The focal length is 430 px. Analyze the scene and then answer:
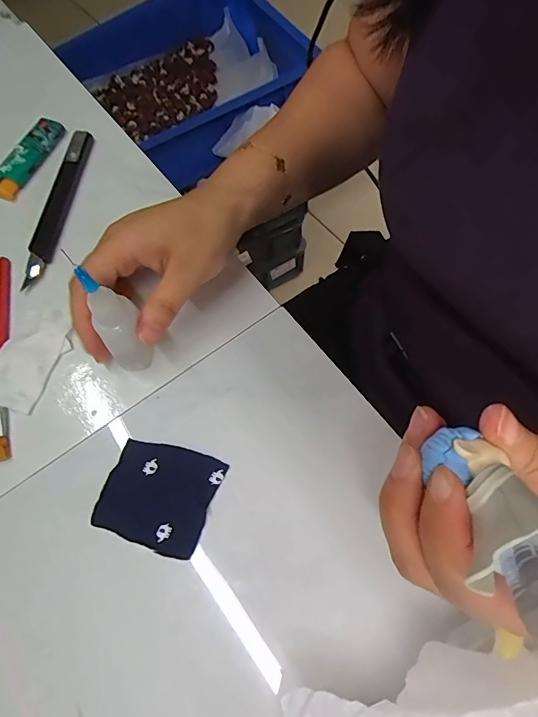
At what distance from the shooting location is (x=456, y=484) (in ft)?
0.435

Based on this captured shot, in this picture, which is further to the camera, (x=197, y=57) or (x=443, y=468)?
(x=197, y=57)

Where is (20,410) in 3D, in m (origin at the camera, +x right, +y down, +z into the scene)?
(-0.152, 0.032, 0.265)

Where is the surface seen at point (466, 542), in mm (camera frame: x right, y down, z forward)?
(58, 55, 128)

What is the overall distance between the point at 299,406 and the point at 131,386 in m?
0.107

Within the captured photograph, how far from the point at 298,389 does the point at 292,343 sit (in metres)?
0.032

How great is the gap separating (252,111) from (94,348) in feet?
2.280

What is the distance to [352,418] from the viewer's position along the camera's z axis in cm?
26.9

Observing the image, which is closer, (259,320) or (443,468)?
(443,468)

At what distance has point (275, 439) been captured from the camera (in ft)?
0.872

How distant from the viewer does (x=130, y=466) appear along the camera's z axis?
254mm

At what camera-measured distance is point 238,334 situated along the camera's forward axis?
0.290 meters

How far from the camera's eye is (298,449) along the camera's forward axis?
0.867ft

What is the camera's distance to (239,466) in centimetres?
25.6

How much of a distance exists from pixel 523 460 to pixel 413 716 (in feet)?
0.355

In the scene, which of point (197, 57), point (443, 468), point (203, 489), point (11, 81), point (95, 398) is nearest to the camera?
point (443, 468)

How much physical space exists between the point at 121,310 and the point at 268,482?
0.129m

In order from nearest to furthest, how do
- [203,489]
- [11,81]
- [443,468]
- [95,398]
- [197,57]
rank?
[443,468] → [203,489] → [95,398] → [11,81] → [197,57]

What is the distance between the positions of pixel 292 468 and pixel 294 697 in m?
0.111

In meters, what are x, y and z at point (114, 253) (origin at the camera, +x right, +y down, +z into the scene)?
(-0.086, -0.058, 0.240)

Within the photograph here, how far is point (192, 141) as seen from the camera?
0.776 meters

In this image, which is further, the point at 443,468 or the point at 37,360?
the point at 37,360

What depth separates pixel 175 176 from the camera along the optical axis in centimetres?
81.4
